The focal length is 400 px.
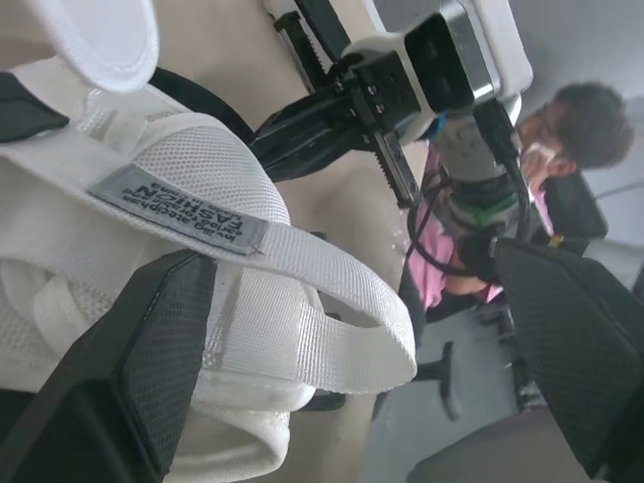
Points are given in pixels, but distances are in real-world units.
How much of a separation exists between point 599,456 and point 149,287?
0.265 feet

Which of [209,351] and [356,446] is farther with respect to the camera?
[356,446]

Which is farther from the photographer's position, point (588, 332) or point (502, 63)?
point (502, 63)

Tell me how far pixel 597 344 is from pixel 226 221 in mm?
79

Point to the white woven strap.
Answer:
(306,308)

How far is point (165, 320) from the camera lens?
0.069m

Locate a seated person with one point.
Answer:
(564,132)

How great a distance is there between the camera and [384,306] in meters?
0.108

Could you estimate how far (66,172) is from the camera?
0.086m

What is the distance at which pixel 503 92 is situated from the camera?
0.567ft

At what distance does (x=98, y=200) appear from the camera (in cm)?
8.5

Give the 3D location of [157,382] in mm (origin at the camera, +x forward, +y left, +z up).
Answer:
(66, 28, -24)

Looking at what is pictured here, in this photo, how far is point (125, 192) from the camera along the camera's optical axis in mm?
91

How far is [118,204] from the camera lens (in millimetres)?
87

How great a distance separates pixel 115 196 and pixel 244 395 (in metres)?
0.060

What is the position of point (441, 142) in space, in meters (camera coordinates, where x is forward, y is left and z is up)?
(0.301, -0.090, 0.076)

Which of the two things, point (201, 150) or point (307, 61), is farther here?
point (307, 61)

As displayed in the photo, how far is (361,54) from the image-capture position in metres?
0.209
